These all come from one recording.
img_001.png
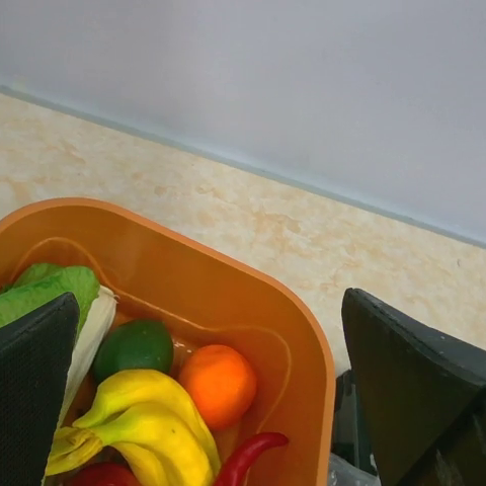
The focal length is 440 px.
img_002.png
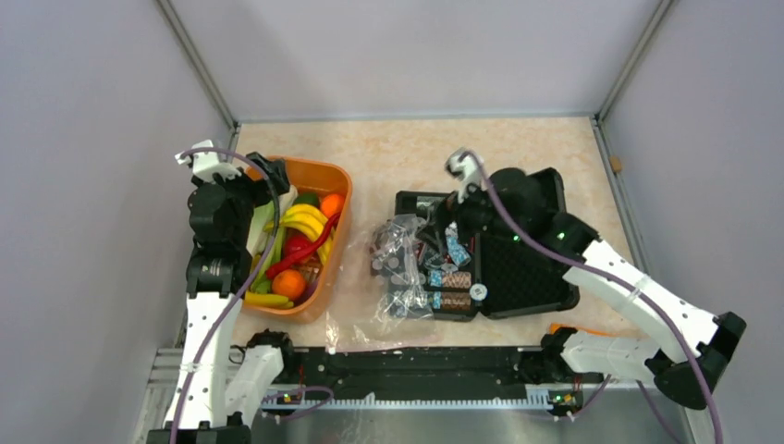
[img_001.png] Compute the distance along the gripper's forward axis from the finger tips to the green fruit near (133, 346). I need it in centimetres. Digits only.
9.4
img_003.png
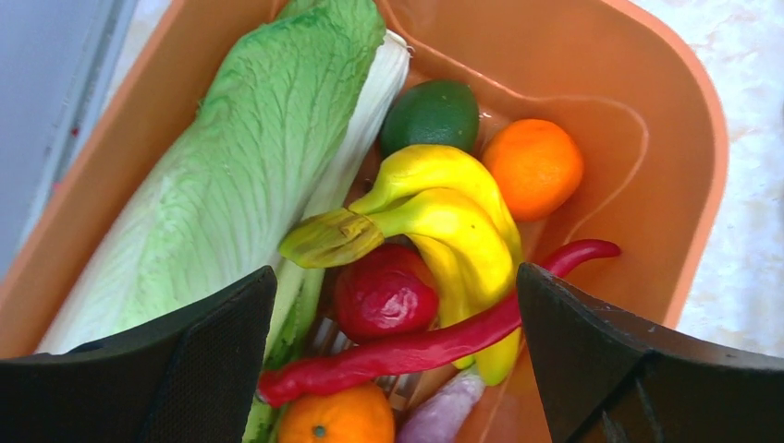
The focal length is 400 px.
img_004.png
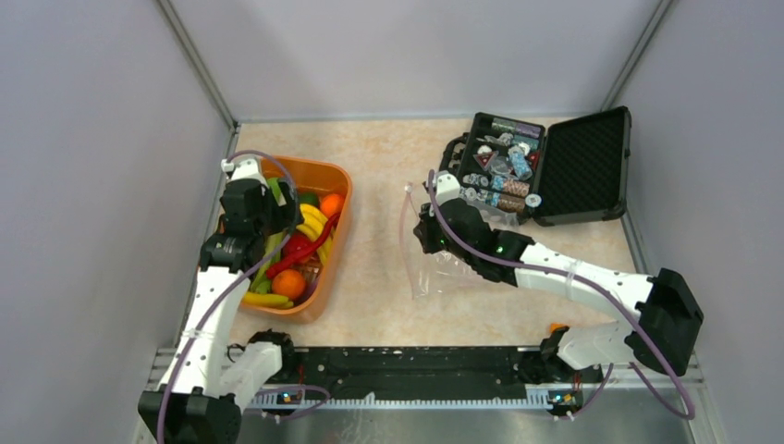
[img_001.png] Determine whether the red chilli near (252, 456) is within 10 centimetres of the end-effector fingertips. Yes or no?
No.
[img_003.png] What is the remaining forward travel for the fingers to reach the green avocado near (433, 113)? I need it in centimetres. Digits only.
15.1
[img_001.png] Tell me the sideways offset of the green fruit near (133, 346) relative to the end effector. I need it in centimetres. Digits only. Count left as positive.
+6.9
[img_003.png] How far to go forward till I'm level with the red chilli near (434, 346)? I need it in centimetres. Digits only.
1.7
